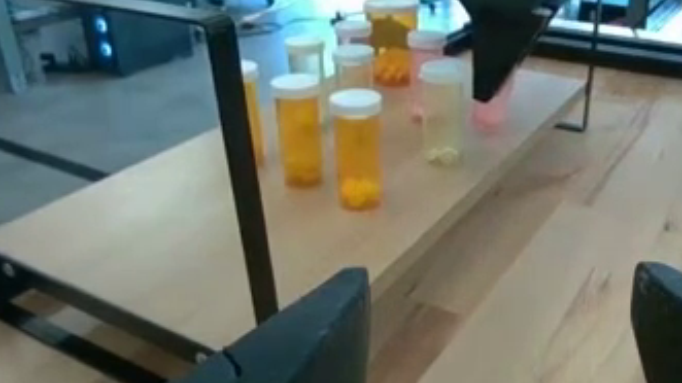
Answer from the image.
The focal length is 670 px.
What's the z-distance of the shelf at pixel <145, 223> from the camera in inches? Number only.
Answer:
14.6
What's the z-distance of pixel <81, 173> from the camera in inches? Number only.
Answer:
99.7
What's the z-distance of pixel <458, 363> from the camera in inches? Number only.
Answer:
12.7
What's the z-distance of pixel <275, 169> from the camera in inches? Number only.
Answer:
16.4
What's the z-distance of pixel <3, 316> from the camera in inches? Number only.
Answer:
15.0
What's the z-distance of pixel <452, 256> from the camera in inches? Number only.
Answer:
15.9
